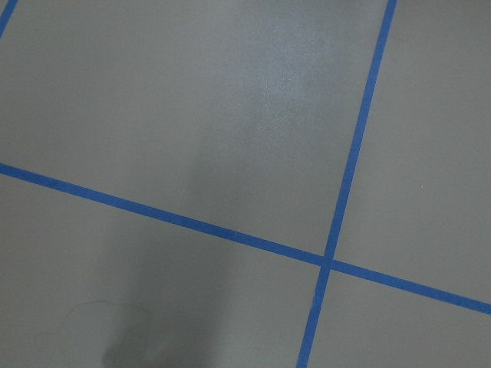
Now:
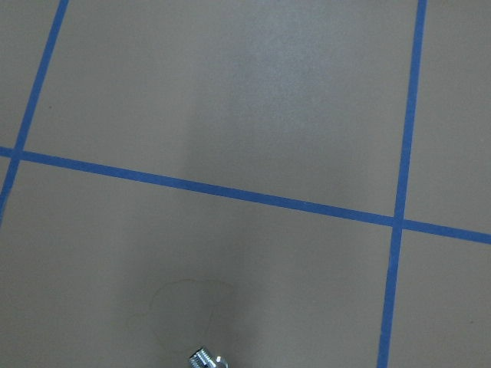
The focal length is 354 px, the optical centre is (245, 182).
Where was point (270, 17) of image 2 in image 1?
[224, 38]
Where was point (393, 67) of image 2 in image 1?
[342, 103]
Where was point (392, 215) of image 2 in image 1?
[322, 254]
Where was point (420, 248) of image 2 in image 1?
[345, 290]
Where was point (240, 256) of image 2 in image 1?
[162, 281]
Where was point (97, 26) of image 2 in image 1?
[44, 26]
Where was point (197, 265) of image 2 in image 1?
[116, 287]
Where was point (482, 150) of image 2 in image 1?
[420, 197]
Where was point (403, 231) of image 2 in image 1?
[331, 271]
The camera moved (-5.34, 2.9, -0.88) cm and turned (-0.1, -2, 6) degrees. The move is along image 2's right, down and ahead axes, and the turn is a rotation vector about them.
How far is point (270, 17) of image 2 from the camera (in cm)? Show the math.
Same point in image 1: (224, 38)
Lens distortion: small
With the camera's turn undone = (224, 38) rotated by (0.1, 2, -6) degrees = (221, 40)
Shift in x = 221 - 270 = -49 px
Pixels from centre = 221 - 245 = -24 px
Depth = (focal length * move right - pixels from centre * move ahead) / shift = (354 * (-5.34) - (-24) * (-0.88)) / (-49) = (-1890.36 - 21.12) / (-49) = -1911.48 / (-49) = 39.0 cm
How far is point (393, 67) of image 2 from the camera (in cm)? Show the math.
Same point in image 1: (342, 103)
Lens distortion: small
With the camera's turn undone = (342, 103) rotated by (0.1, 2, -6) degrees = (346, 91)
Shift in x = 346 - 393 = -47 px
Pixels from centre = 346 - 245 = 101 px
Depth = (focal length * move right - pixels from centre * move ahead) / shift = (354 * (-5.34) - 101 * (-0.88)) / (-47) = (-1890.36 - (-88.88)) / (-47) = -1801.48 / (-47) = 38.3 cm
